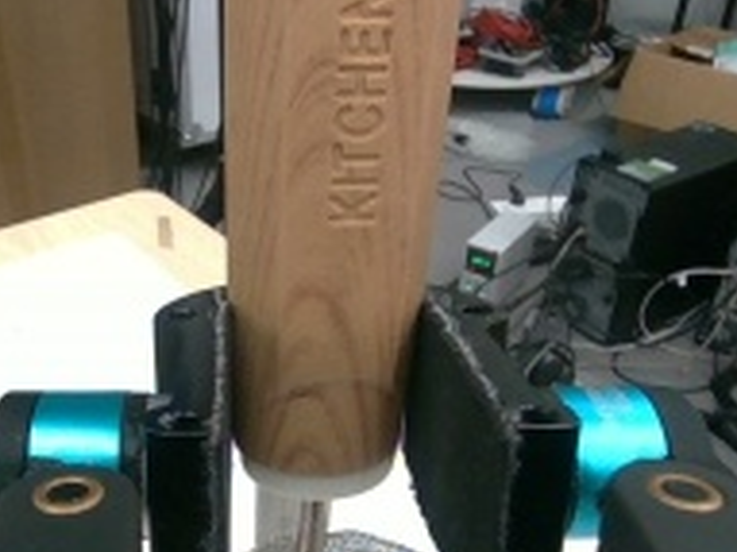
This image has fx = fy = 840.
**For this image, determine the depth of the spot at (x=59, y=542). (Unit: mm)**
60

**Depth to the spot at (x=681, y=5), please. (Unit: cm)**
326.0

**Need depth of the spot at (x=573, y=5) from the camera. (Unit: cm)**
331.4

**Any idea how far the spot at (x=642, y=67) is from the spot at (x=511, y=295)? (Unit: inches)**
41.6

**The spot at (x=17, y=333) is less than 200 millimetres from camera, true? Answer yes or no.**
No.

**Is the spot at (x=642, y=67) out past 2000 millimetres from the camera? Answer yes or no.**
Yes.

